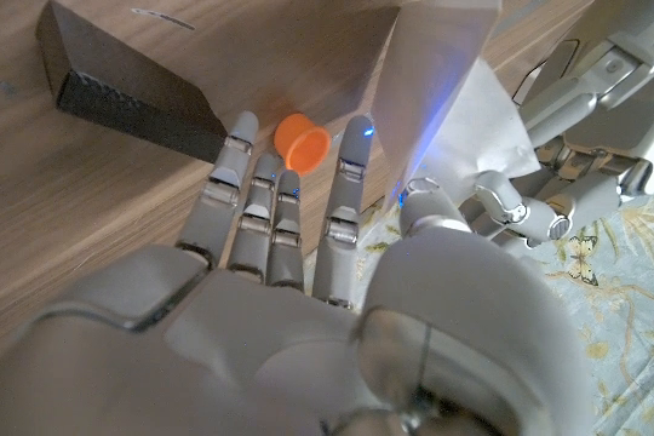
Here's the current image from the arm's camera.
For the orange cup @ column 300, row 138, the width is 0.061 metres.
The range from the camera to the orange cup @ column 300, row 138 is 0.278 metres.
